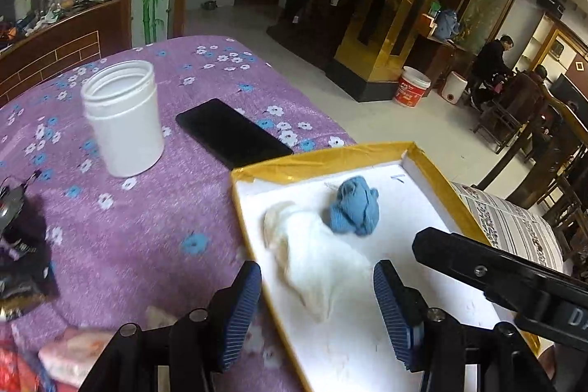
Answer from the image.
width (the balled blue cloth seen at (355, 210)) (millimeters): 49
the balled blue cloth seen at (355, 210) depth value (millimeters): 227
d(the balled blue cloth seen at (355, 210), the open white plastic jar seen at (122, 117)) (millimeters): 237
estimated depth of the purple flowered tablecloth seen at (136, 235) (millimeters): 195
